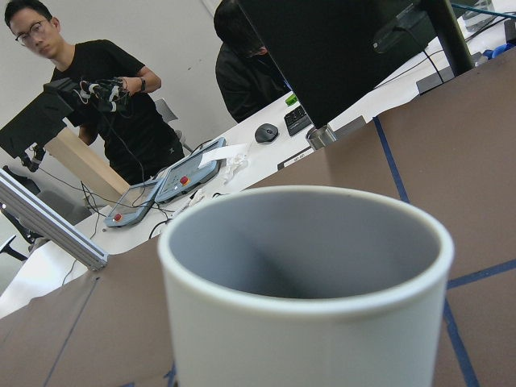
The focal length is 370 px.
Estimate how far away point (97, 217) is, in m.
1.811
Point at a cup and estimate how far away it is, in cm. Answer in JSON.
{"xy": [300, 285], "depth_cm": 15.2}
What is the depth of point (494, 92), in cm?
57.4
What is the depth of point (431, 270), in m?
0.101
